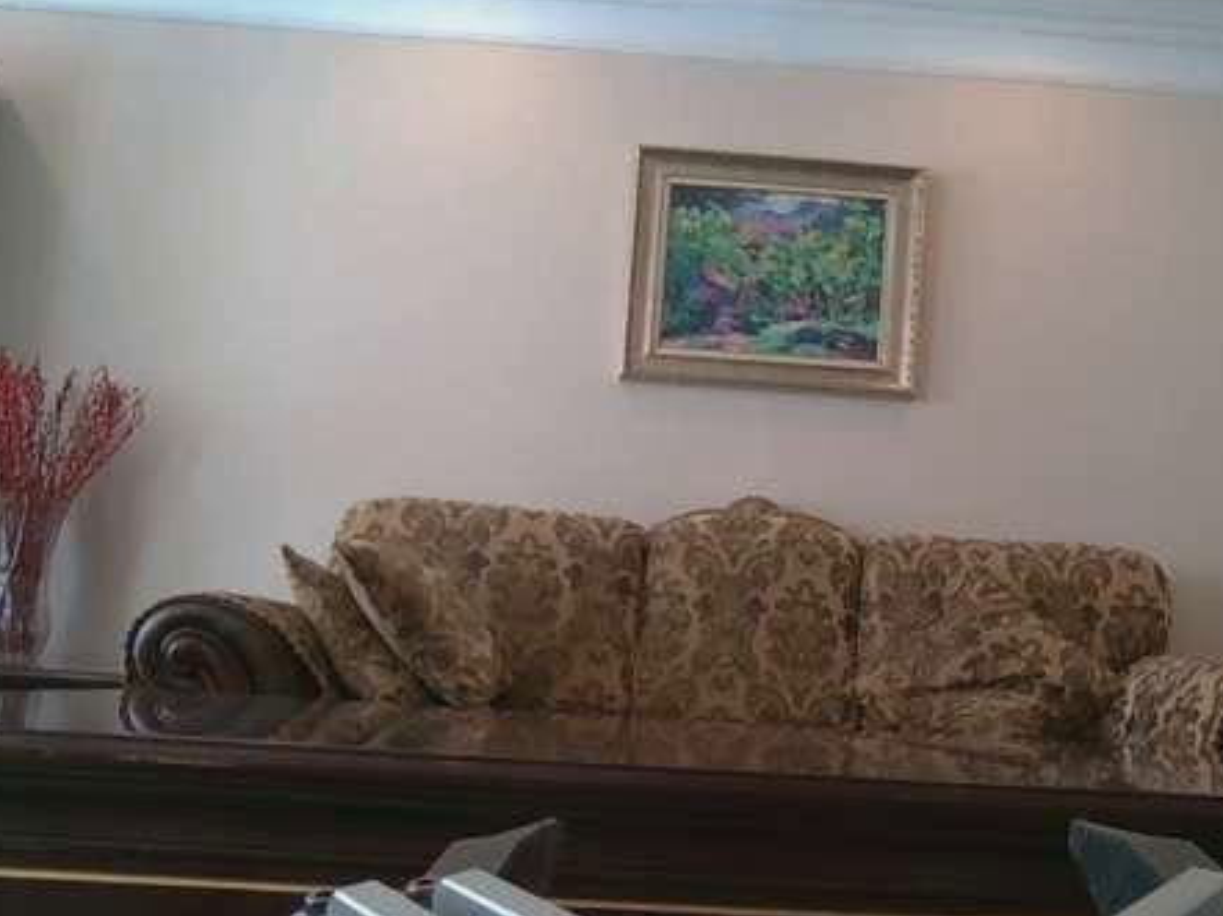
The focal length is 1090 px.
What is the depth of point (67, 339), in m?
2.820
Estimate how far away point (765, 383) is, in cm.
287.5
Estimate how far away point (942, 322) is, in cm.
290.6
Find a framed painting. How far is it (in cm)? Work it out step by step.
Location: (781, 267)
Opposite edges: (633, 263), (923, 283)
Size in pixels = sqrt((923 - 633)^2 + (283 - 263)^2) = 291 px
True size ≈ 77.5 cm
Depth = focal length * true size / size in pixels = 1090 * 77.5 / 291 = 290.3 cm
